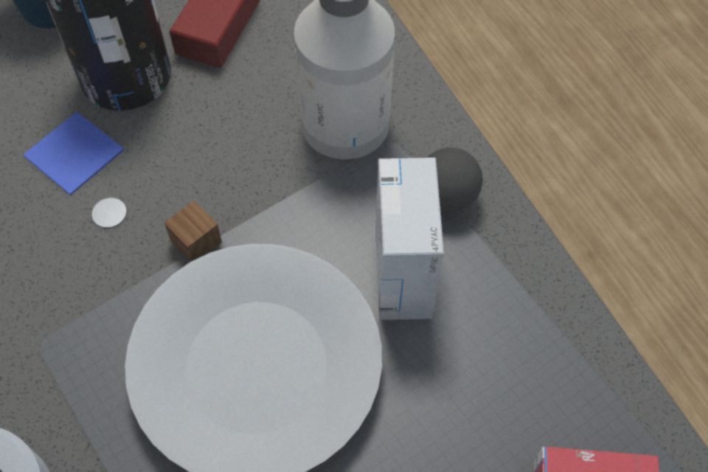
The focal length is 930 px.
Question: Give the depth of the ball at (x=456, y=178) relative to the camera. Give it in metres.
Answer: 0.587

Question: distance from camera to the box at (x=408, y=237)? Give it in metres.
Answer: 0.511

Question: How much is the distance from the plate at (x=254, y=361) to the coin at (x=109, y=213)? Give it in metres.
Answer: 0.148

